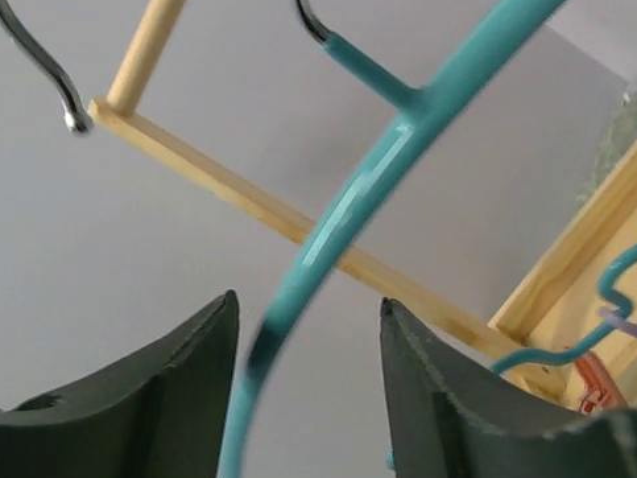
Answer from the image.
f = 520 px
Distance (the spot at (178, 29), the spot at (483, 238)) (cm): 50.2
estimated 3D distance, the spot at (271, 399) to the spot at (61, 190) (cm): 35.8
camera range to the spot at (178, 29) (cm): 68.8
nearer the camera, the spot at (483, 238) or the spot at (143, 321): spot at (143, 321)
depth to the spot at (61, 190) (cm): 62.4
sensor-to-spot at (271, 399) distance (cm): 63.2
